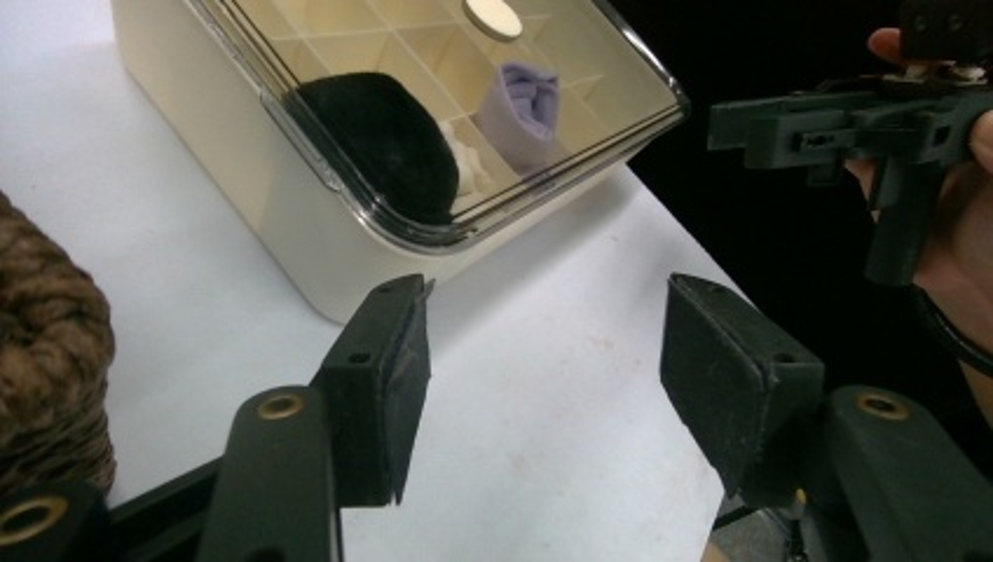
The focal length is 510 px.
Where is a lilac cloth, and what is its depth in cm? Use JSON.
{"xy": [516, 120], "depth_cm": 24.9}
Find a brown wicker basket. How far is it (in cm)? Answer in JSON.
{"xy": [57, 333], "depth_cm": 7.0}
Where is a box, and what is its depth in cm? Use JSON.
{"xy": [291, 85], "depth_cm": 17.2}
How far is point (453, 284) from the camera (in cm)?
27.1
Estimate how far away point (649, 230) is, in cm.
40.5
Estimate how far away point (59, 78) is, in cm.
21.2
